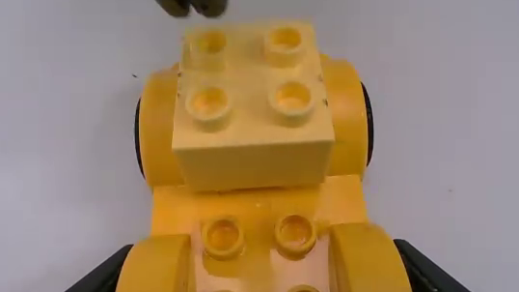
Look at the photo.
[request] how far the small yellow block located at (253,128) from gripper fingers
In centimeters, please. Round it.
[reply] The gap is 4 centimeters.
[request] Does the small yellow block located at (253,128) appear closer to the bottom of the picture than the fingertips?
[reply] No.
